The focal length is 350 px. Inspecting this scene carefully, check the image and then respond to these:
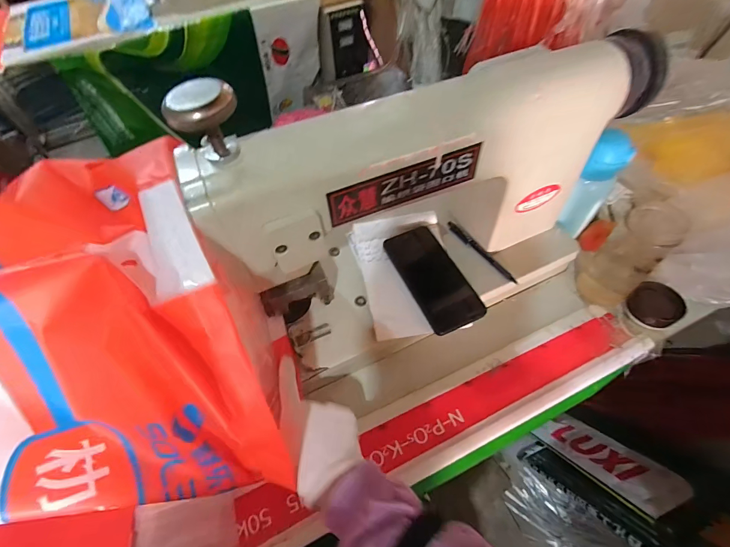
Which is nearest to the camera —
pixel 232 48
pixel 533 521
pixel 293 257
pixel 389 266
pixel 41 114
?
pixel 293 257

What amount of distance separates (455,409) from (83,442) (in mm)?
389

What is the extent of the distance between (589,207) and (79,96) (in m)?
1.573

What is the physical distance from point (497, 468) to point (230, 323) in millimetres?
971

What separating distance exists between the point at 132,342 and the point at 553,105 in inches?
17.89

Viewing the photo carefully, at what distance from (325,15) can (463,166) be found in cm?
130.8

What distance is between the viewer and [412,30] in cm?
131.2

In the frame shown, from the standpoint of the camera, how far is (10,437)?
0.280 m

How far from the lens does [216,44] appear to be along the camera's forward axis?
4.044ft

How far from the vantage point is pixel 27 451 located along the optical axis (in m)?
0.284

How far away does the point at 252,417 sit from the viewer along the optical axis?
0.280 m

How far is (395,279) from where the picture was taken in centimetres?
49.8

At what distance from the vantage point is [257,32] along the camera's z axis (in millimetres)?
1270

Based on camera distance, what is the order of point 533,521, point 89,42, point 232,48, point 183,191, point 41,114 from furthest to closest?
point 41,114 > point 232,48 > point 89,42 > point 533,521 > point 183,191

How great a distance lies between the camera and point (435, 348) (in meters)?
0.495

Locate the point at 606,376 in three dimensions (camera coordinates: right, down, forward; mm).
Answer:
(316, 135, 459)

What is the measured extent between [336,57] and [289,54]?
0.622ft

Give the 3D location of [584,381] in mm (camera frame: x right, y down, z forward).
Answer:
(284, 140, 454)

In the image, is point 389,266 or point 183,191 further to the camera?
point 389,266

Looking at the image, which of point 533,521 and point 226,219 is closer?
point 226,219

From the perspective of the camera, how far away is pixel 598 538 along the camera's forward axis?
30.74 inches

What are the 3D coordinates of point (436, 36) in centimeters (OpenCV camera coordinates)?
(24.6, -81.3, 120.6)

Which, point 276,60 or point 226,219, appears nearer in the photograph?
point 226,219
